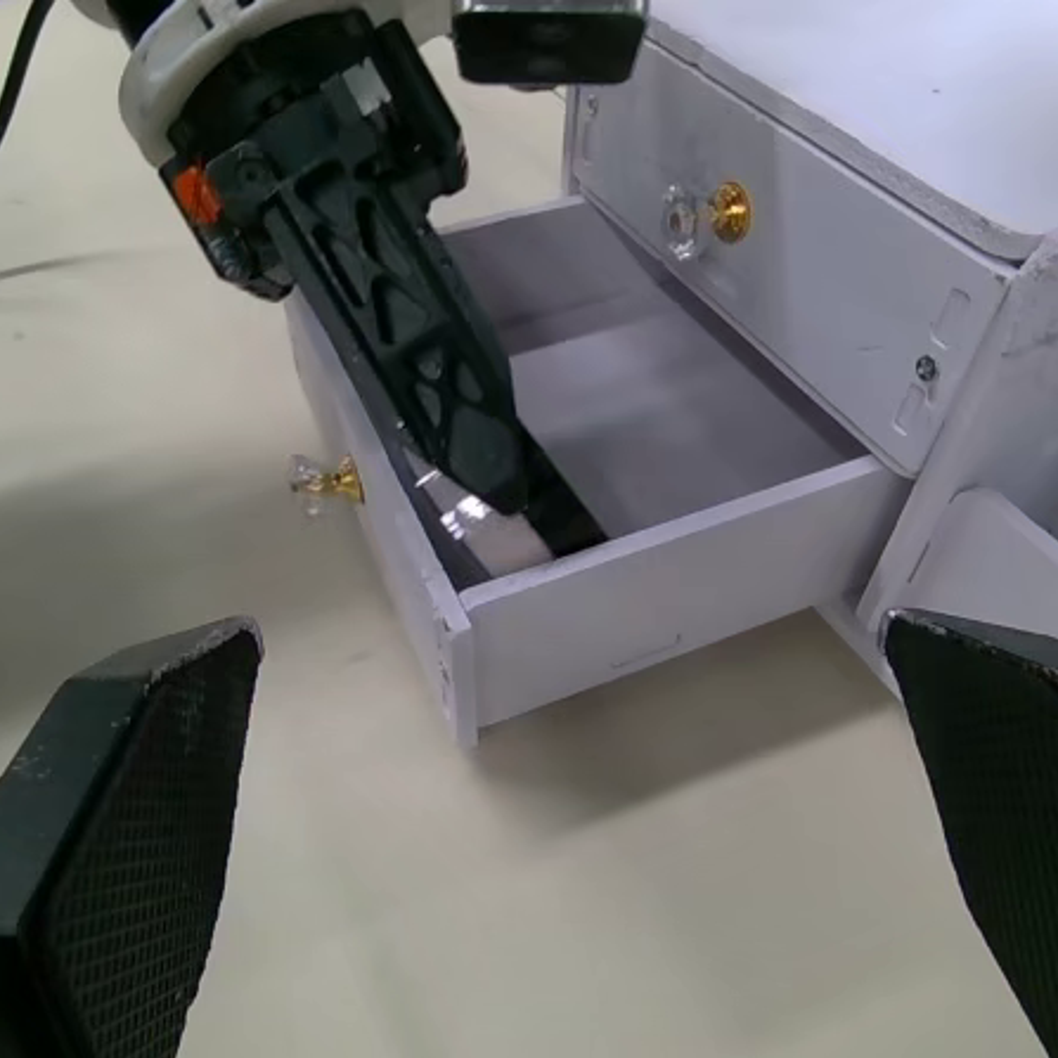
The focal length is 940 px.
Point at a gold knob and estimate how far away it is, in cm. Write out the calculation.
Pixel: (730, 202)
Edges: (731, 183), (731, 242)
Apparent size = 242 - 183 = 59 px
True size ≈ 1.4 cm
Depth = focal length · true size / apparent size = 940 · 1.4 / 59 = 22.3 cm
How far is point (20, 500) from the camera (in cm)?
29.4
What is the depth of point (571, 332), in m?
0.33
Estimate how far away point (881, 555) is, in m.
0.25
